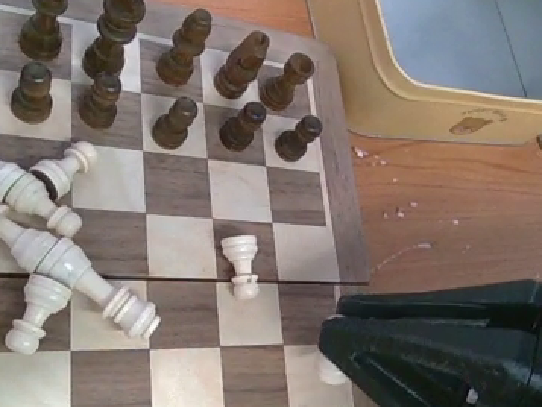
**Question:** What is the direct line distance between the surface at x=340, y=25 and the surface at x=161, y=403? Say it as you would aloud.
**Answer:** Two hundred thirty-seven millimetres.

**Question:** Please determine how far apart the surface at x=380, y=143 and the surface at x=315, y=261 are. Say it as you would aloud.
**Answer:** One hundred seventeen millimetres.

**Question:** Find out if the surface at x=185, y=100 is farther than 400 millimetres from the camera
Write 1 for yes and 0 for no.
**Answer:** 0

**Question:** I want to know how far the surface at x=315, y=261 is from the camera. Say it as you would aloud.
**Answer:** Two hundred eighty-seven millimetres.

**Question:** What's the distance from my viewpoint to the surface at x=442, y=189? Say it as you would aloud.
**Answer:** Three hundred eighty-four millimetres.

